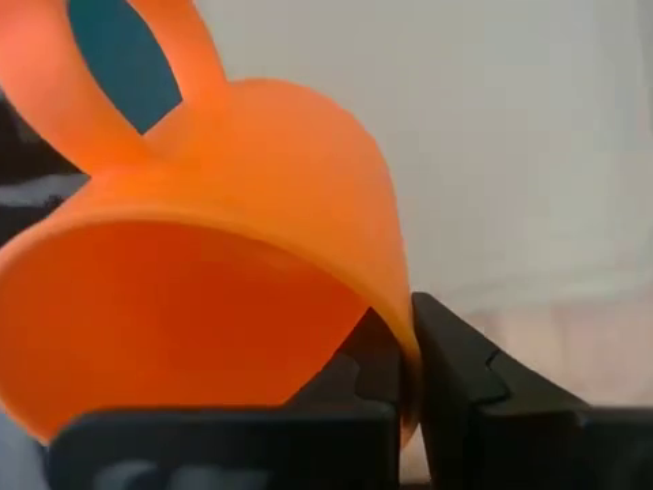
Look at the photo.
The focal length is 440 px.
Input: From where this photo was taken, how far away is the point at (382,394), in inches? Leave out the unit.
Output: 2.4
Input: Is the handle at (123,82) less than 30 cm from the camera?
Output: Nope.
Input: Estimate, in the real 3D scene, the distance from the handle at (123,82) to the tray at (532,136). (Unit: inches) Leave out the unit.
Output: 14.4
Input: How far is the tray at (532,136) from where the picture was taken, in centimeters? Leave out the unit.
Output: 31.4
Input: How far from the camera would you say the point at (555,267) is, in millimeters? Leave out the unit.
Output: 328
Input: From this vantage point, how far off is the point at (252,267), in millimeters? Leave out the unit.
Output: 148
